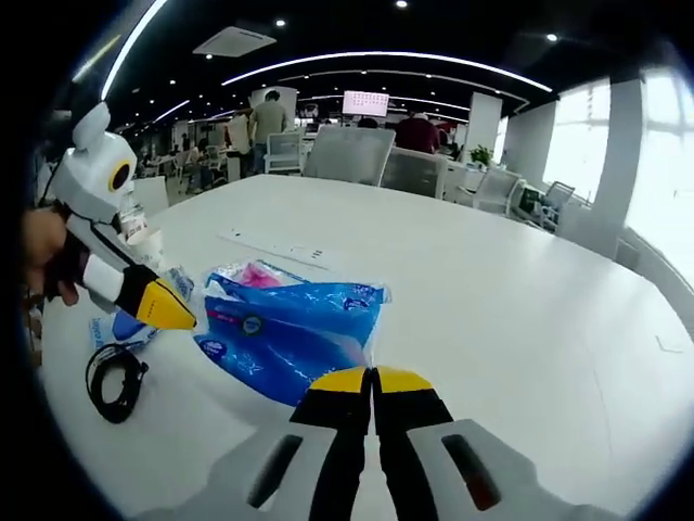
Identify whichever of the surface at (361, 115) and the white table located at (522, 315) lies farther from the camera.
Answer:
surface at (361, 115)
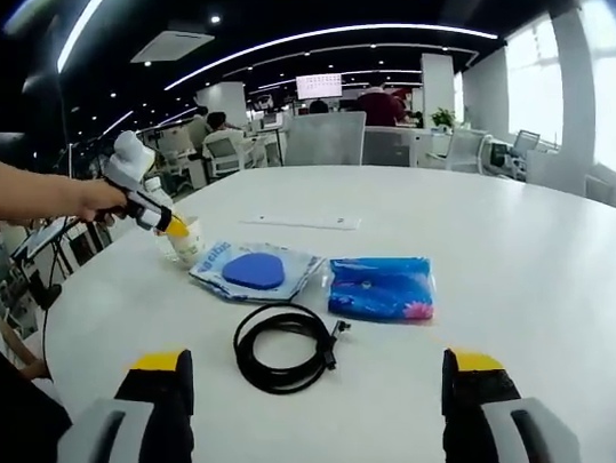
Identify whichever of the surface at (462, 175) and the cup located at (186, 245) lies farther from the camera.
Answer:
surface at (462, 175)
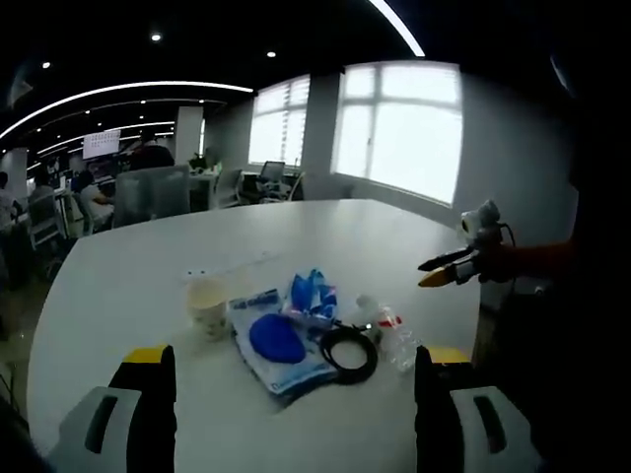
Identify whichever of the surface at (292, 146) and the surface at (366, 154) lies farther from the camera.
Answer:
surface at (292, 146)
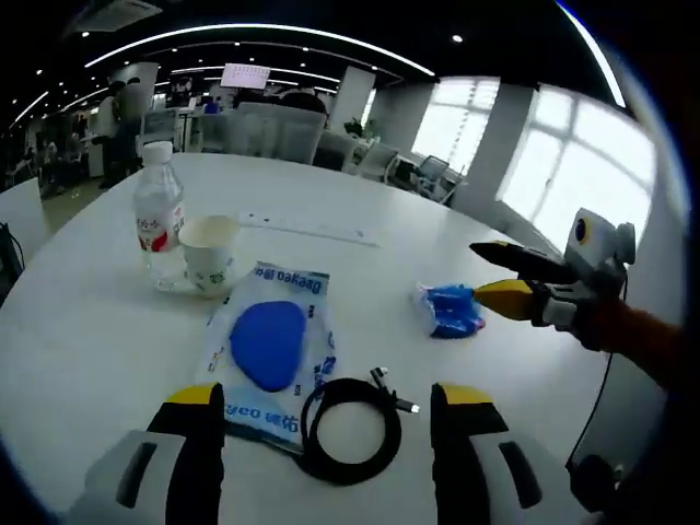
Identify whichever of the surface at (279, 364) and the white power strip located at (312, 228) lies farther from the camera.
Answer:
white power strip located at (312, 228)
